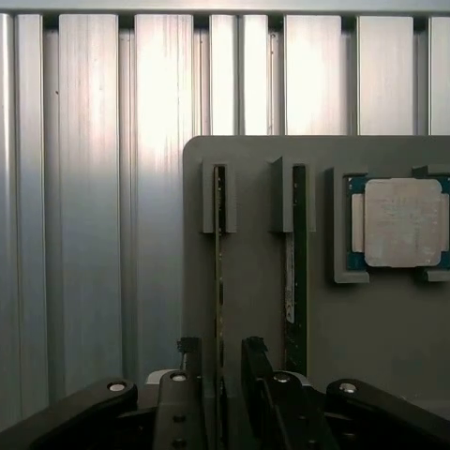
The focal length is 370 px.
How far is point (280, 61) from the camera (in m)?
0.199
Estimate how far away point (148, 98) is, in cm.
19.5
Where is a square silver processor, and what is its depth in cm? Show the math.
Location: (404, 215)
Opposite edges: (405, 178), (405, 266)
Span in the image = 266 - 178 = 88 px
Real span ≈ 4.3 cm
Distance = focal length * real span / span in the image = 370 * 4.3 / 88 = 18.1 cm
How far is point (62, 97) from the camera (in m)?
0.195
